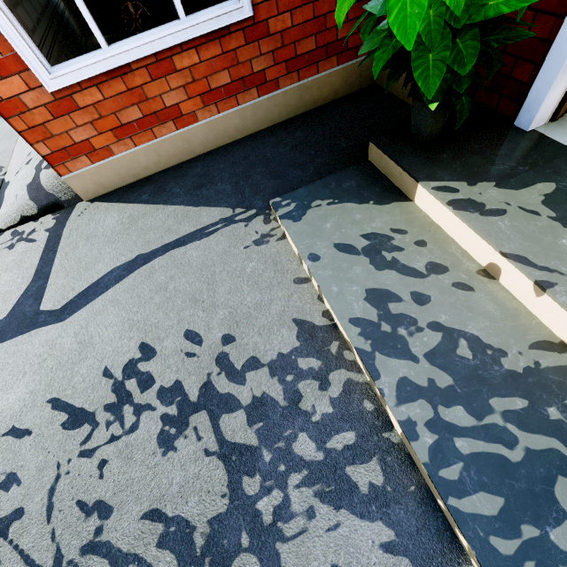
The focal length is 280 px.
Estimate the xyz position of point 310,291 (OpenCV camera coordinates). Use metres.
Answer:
(0.21, 0.06, 2.16)

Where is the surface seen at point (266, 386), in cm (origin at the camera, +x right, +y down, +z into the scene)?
(-11, 67, 184)

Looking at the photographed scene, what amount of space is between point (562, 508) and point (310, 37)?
13.4 ft

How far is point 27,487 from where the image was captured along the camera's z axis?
1.78 metres

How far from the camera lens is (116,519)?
1.60 meters

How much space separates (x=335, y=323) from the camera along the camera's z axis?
6.51 feet

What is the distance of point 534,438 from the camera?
52.5 inches

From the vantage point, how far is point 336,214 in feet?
7.64

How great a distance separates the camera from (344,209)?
235 centimetres

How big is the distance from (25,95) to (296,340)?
323 cm

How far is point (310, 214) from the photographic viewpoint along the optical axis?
2385mm

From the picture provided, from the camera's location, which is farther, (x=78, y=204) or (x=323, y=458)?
(x=78, y=204)

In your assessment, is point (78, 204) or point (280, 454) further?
point (78, 204)

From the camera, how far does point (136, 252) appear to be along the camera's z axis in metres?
2.76

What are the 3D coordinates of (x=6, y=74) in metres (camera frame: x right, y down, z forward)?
(-2.34, -1.77, 2.40)

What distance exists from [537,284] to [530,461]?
873 millimetres

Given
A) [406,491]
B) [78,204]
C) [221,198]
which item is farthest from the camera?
[78,204]

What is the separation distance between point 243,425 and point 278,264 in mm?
1218

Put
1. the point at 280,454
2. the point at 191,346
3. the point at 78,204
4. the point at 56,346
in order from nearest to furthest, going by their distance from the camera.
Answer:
1. the point at 280,454
2. the point at 191,346
3. the point at 56,346
4. the point at 78,204

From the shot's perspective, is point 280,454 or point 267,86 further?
point 267,86

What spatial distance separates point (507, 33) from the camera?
4.91 feet

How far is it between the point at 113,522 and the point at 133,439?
41 centimetres

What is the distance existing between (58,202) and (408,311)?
4003mm
